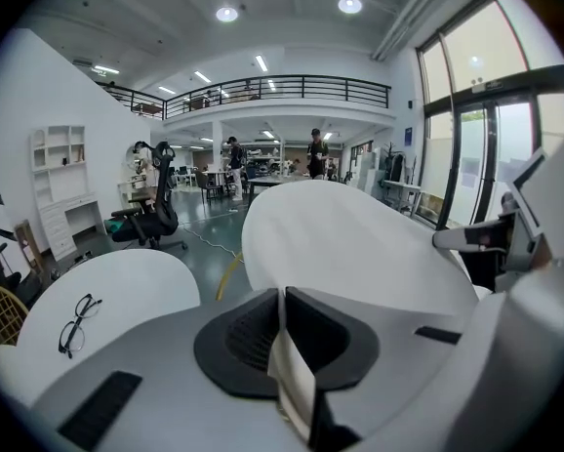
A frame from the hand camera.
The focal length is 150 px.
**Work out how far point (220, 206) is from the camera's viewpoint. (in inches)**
Depth: 117.4 in.

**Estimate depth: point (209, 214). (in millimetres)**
Around 2517 mm.

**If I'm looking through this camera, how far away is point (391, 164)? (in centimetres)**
I'd say 289.3 cm.

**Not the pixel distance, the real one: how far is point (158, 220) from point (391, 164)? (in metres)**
I get 4.383 m.

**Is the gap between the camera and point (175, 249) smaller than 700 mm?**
nope

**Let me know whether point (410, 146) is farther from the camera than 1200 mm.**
yep

